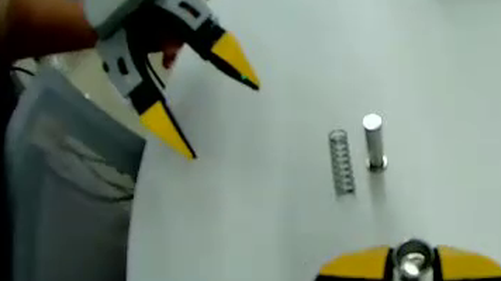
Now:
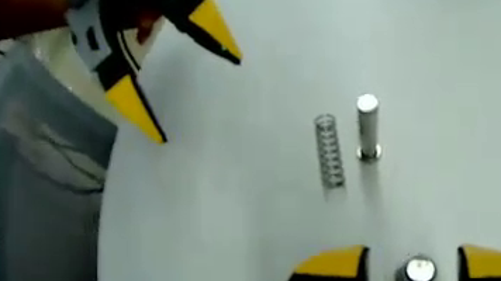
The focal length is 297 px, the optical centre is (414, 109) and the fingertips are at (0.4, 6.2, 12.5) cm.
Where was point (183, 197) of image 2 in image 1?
[211, 207]
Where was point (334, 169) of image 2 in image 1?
[345, 177]
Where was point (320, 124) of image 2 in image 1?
[333, 138]
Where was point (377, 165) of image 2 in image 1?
[384, 174]
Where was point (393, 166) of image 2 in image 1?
[398, 175]
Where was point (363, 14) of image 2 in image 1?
[372, 34]
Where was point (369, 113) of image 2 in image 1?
[374, 130]
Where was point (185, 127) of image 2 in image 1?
[211, 143]
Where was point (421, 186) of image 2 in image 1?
[423, 193]
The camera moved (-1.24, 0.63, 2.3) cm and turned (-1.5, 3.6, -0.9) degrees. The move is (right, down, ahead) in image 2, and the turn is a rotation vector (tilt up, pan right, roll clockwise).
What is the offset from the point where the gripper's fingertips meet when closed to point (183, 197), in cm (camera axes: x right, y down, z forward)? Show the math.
Match in image 1: (211, 207)
Lens distortion: too large to triangulate
Depth ≈ 16.1 cm
Right of the camera ≈ -16.8 cm
Down from the camera ≈ 6.4 cm
Offset = (right, down, depth) − fingertips = (-16.8, 6.4, 16.1) − (0.4, 6.2, 12.5) = (-17.2, 0.2, 3.6) cm
Between the fingers? no
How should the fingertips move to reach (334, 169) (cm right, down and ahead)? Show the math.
Match in image 1: (345, 177)
Lens distortion: too large to triangulate
Depth ≈ 18.8 cm
Right of the camera ≈ -5.3 cm
Down from the camera ≈ 3.9 cm
Offset = (right, down, depth) − fingertips = (-5.3, 3.9, 18.8) − (0.4, 6.2, 12.5) = (-5.7, -2.3, 6.3) cm
Between the fingers? no
